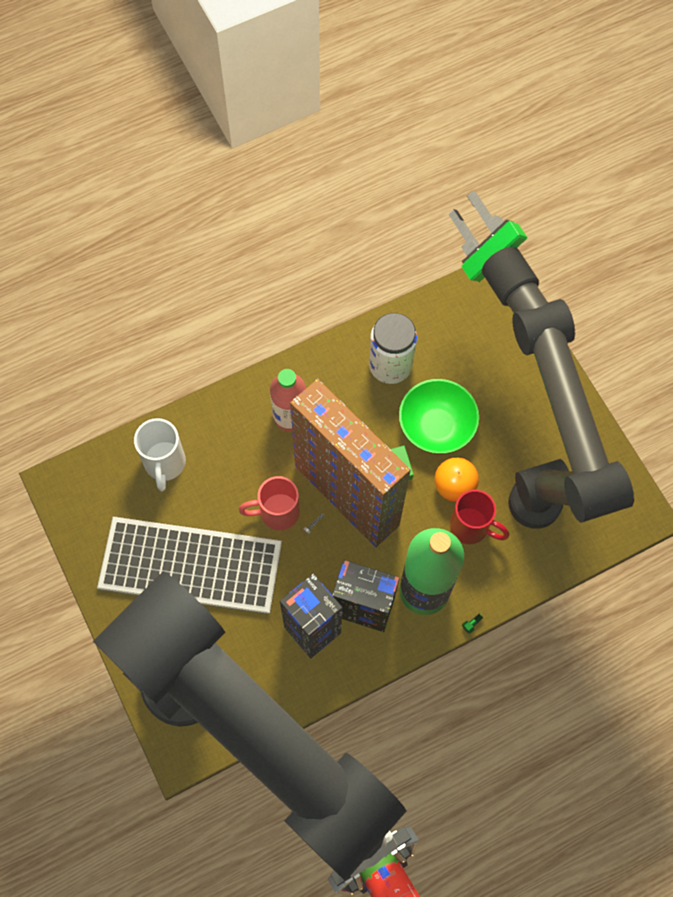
<question>How far from the camera would you say the bottle near x=283, y=396 is? [m]</question>
<answer>2.05</answer>
<question>Along the viewing direction, how far away is the box near x=365, y=595? [m]</question>
<answer>1.92</answer>
<question>What distance is the mug near x=158, y=445 from the camera at? [m]</question>
<answer>2.16</answer>
<question>Please tell me the depth of the bowl near x=439, y=416 as seen from the camera. [m]</question>
<answer>2.18</answer>
